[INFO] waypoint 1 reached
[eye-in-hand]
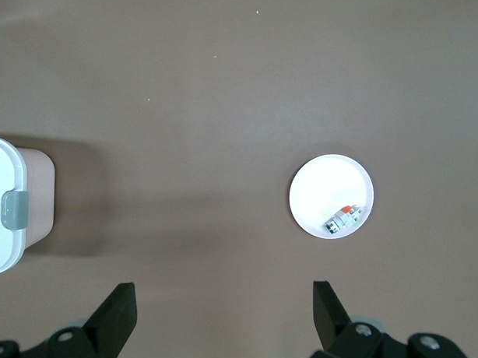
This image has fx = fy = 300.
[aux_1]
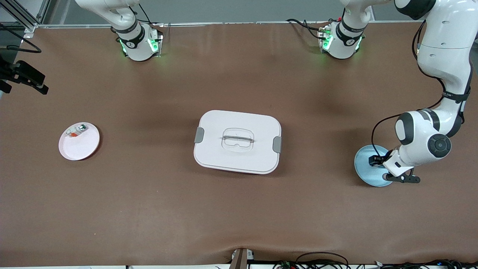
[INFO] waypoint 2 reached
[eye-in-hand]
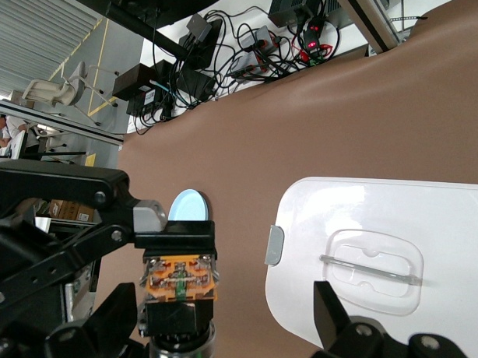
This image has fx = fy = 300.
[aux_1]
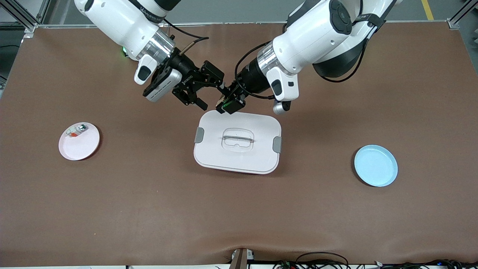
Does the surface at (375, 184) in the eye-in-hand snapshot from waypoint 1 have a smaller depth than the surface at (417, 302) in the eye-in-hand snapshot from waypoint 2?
no

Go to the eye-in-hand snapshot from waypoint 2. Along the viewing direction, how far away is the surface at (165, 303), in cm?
14.1

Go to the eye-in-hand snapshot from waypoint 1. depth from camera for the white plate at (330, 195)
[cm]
65.7

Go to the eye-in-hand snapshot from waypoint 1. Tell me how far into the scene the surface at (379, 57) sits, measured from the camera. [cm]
63.5

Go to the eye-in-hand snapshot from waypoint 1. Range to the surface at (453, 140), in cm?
65.1

